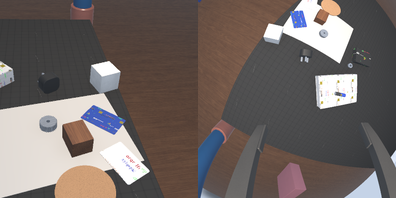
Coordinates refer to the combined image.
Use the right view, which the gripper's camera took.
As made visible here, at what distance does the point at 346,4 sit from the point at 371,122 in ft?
2.386

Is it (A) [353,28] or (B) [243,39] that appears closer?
(A) [353,28]

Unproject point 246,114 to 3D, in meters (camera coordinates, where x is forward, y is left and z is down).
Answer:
(0.382, 0.207, 0.062)

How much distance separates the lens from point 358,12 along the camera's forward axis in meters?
0.343

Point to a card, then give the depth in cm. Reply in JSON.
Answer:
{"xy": [298, 19], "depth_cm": 32.3}

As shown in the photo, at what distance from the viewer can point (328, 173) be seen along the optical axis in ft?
5.728

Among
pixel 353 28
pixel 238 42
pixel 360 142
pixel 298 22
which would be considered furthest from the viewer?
pixel 238 42

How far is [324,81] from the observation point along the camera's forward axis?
36.9cm

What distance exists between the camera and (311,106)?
422 millimetres

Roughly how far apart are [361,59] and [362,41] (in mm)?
120

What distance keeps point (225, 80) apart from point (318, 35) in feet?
3.787

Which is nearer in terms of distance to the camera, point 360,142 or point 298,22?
point 298,22

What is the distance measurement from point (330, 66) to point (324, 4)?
30.8 centimetres

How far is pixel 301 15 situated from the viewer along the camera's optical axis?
320 millimetres

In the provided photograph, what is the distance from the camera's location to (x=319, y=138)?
47.1 cm

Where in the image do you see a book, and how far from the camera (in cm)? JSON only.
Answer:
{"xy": [334, 86], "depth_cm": 38.0}

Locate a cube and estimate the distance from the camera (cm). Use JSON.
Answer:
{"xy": [273, 33], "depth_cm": 28.1}

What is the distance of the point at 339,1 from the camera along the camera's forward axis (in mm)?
316

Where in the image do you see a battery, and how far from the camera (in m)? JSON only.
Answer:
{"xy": [339, 94], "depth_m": 0.377}

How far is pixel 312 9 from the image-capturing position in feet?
1.045

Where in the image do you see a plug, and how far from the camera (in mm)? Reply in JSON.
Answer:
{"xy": [305, 54], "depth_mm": 327}

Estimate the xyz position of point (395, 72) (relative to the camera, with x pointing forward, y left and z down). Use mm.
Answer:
(481, -718, -202)

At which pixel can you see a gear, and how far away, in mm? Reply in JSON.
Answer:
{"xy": [323, 33], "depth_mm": 341}
